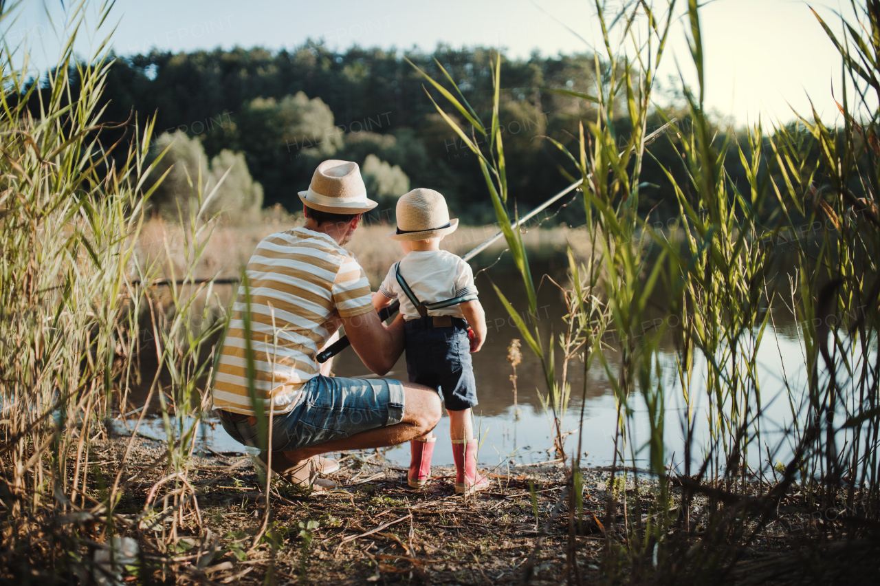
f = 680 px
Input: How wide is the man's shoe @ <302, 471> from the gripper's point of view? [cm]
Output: 8.9 cm
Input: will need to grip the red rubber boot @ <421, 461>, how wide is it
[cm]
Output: 7.5 cm
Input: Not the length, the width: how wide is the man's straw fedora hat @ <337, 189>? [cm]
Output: 23.4 cm
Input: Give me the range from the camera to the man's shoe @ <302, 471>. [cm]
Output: 231.5 cm
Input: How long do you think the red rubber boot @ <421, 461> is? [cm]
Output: 17.3 cm
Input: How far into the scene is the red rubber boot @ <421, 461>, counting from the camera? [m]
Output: 2.385 m
